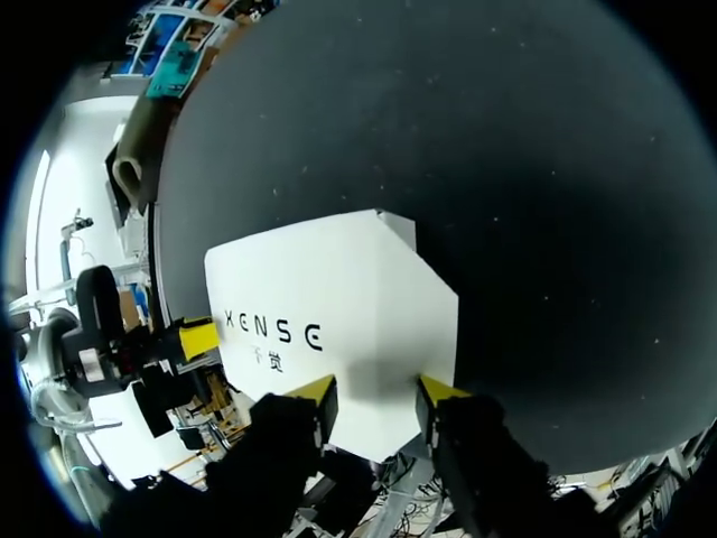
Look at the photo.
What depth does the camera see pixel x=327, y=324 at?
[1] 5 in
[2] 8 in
1
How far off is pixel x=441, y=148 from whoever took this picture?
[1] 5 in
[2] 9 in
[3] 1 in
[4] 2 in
1
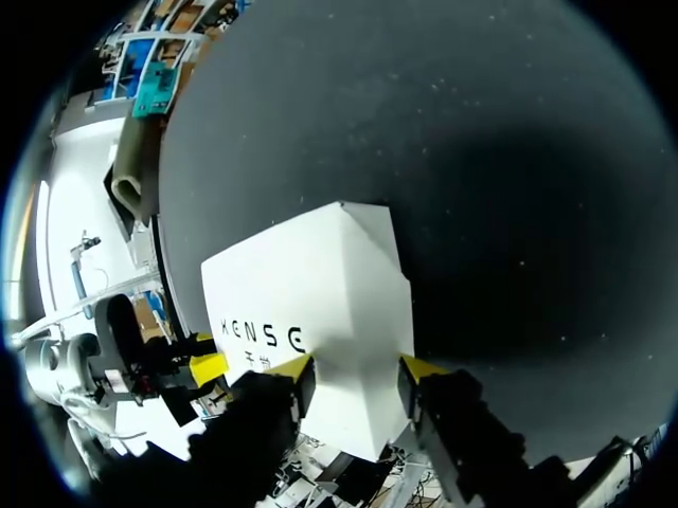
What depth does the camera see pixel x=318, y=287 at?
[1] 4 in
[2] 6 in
1
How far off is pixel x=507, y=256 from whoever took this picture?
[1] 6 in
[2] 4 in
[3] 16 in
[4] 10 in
2
